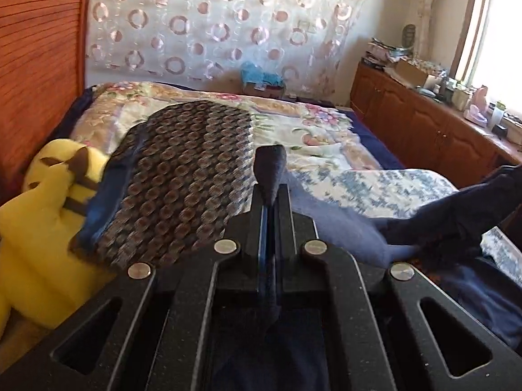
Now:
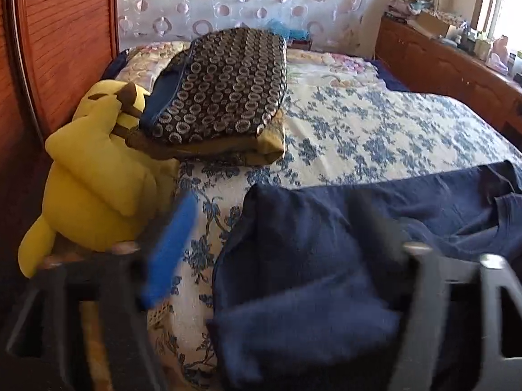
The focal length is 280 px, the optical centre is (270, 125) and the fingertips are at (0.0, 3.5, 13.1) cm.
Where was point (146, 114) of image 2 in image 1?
[88, 225]
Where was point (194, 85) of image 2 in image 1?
[142, 190]
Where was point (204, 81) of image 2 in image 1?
[154, 185]
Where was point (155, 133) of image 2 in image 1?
[95, 258]
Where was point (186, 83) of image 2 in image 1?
[133, 186]
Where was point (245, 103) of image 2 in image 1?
[198, 227]
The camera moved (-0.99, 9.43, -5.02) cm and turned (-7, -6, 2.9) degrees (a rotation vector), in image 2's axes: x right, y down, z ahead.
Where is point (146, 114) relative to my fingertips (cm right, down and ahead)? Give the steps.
Same point in image 1: (88, 225)
Lens distortion: too large to triangulate
Estimated depth ≈ 28.7 cm
Right of the camera ≈ -13.7 cm
Down from the camera ≈ -1.2 cm
From the fingertips = (right, down, depth) − fingertips = (-13.7, -1.2, 28.7) − (0.0, 3.5, 13.1) = (-13.7, -4.7, 15.6) cm
Would closing now pinch that exact spot? no
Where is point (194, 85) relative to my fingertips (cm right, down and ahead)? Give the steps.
Same point in image 1: (142, 190)
Lens distortion: too large to triangulate
Estimated depth ≈ 35.4 cm
Right of the camera ≈ -10.0 cm
Down from the camera ≈ -5.2 cm
From the fingertips = (right, down, depth) − fingertips = (-10.0, -5.2, 35.4) − (0.0, 3.5, 13.1) = (-10.0, -8.7, 22.3) cm
Would closing now pinch that exact spot? no
